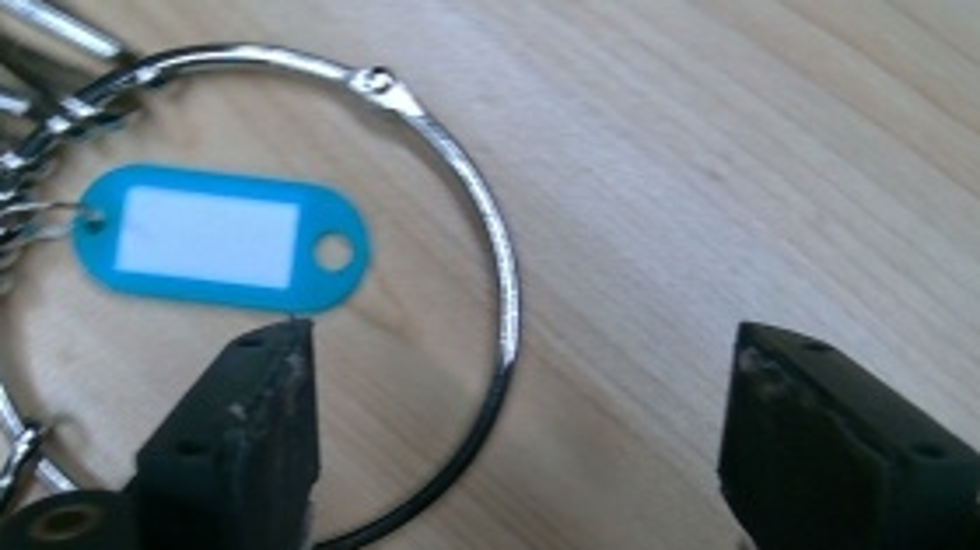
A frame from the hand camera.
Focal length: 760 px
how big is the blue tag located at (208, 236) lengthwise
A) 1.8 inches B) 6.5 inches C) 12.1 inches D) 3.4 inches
A)
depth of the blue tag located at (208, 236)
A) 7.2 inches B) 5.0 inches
B)
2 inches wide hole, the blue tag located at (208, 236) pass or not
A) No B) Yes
B)
